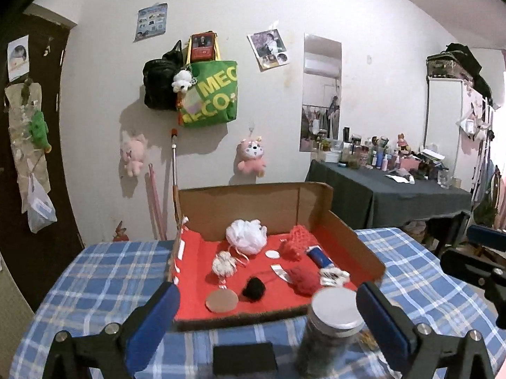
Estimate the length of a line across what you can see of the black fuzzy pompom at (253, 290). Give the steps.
True size ≈ 3.7 cm
Endpoints: (249, 299), (260, 279)
Apparent size = √((260 - 249)² + (299 - 279)²) = 23 px
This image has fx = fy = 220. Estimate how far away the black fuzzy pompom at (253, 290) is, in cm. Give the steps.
Distance = focal length · true size / apparent size = 220 · 3.7 / 23 = 35.4 cm
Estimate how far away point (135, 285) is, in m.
0.353
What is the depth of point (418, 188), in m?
1.005
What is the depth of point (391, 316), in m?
0.072
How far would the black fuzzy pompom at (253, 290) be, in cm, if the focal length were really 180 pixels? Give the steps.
Distance = focal length · true size / apparent size = 180 · 3.7 / 23 = 29.0 cm
